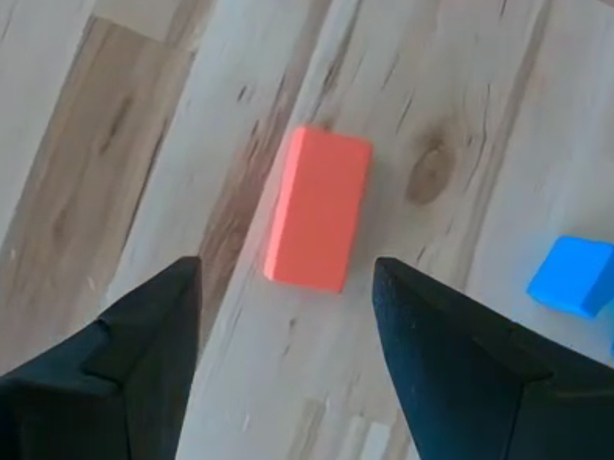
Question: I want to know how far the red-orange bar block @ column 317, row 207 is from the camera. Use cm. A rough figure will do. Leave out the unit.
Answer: 19

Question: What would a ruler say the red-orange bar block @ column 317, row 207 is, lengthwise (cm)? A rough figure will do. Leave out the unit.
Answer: 6

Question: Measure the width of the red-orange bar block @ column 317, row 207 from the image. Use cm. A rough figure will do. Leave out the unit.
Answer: 3

